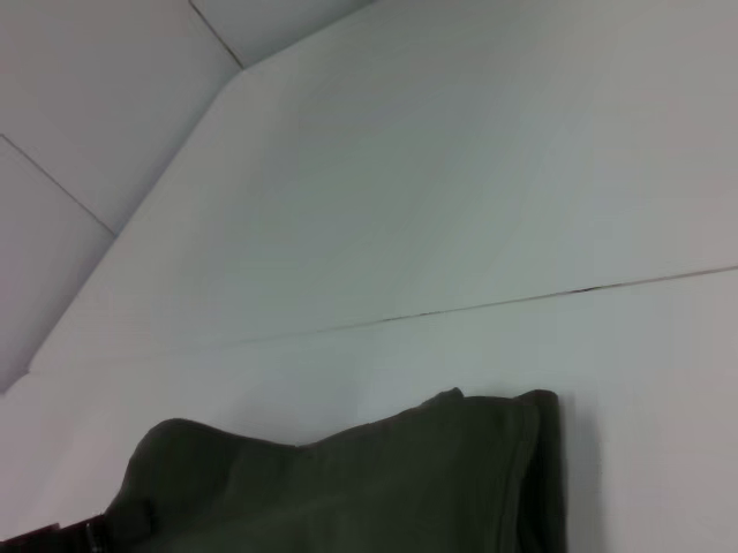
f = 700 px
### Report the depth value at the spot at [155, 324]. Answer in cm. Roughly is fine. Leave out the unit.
71

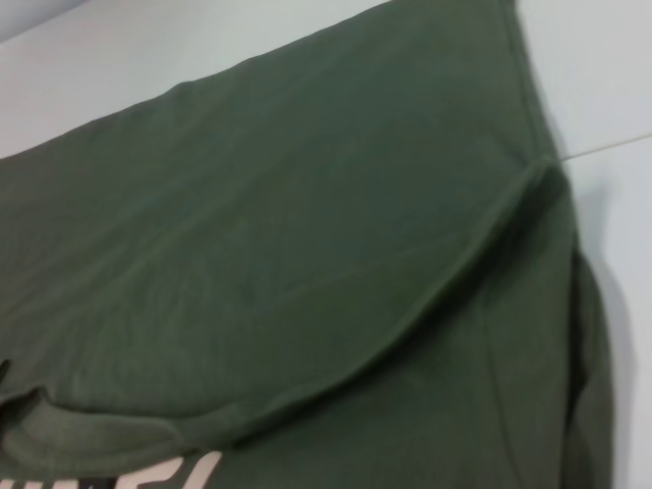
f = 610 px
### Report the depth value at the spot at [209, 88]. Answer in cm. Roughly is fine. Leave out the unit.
54

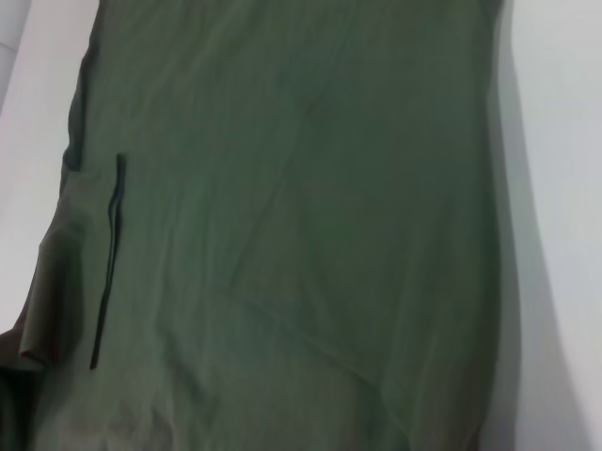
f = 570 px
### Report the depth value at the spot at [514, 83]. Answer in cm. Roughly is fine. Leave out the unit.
24

